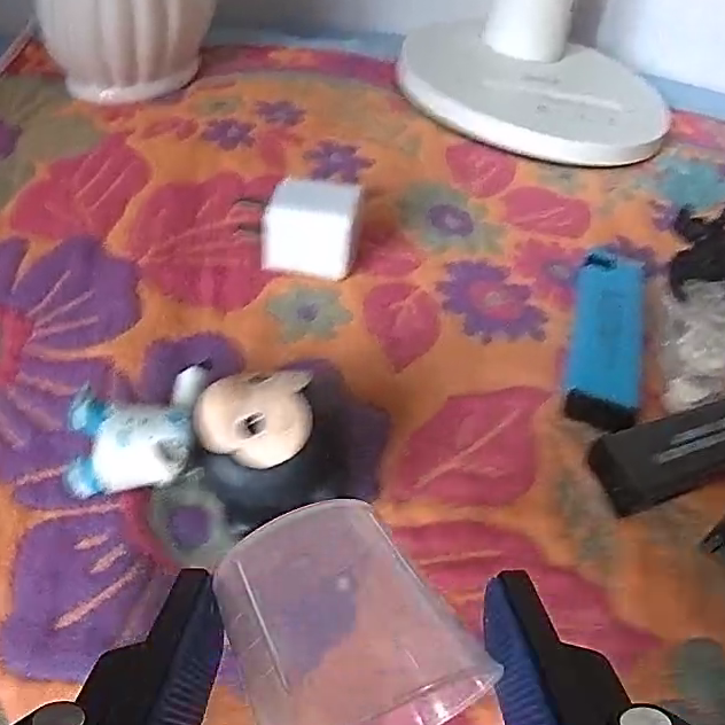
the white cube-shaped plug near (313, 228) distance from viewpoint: 23 centimetres
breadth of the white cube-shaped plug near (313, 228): 3 centimetres
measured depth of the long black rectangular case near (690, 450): 20 centimetres
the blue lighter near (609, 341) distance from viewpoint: 22 centimetres
